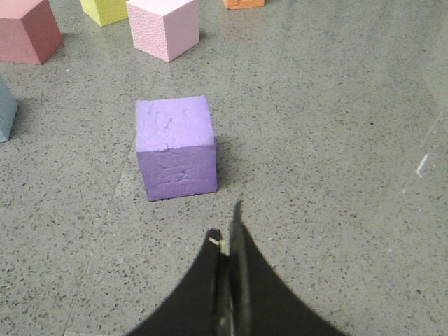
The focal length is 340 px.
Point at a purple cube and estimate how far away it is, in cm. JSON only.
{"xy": [176, 148], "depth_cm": 25.2}
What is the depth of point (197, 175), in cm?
27.6
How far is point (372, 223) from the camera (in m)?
0.274
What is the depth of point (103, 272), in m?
0.249
